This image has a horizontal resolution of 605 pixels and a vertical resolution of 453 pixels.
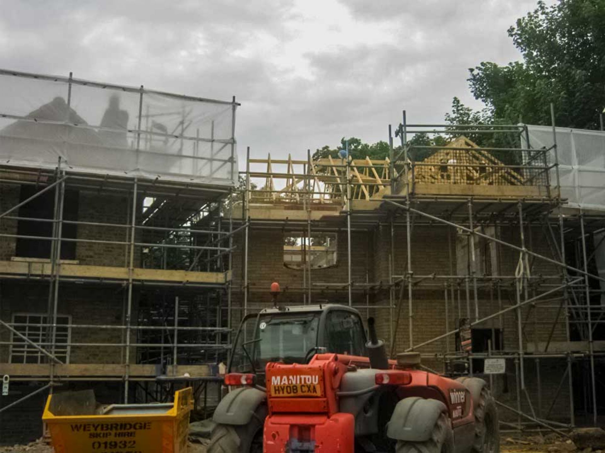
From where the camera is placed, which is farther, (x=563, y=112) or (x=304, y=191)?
(x=563, y=112)

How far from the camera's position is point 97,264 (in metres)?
16.5

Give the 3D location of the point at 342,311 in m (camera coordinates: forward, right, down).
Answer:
(9.02, 0.51, 1.08)

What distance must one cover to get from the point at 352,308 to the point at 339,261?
381 inches

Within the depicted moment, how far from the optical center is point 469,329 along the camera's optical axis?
1534 cm

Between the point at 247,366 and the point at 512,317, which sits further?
the point at 512,317

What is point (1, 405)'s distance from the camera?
15570 mm

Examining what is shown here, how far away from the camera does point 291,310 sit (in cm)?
889

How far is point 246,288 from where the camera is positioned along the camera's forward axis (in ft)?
58.2

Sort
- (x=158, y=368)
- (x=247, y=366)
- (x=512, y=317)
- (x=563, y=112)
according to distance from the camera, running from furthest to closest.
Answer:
(x=563, y=112), (x=512, y=317), (x=158, y=368), (x=247, y=366)

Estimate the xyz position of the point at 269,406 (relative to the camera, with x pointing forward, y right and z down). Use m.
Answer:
(8.18, -0.38, 2.09)

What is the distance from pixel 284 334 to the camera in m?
8.83

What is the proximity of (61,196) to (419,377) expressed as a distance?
9.33m

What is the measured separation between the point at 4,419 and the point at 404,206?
995 cm

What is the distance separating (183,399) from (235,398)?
234 cm

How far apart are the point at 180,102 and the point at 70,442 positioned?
9.56 metres

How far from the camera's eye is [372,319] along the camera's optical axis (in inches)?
324

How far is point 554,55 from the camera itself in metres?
26.7

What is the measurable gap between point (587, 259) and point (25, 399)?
49.4ft

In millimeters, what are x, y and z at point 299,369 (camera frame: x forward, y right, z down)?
(7836, -30, 1581)

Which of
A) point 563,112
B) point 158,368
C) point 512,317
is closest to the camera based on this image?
point 158,368

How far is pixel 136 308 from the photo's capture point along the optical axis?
664 inches

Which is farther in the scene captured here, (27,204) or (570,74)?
(570,74)
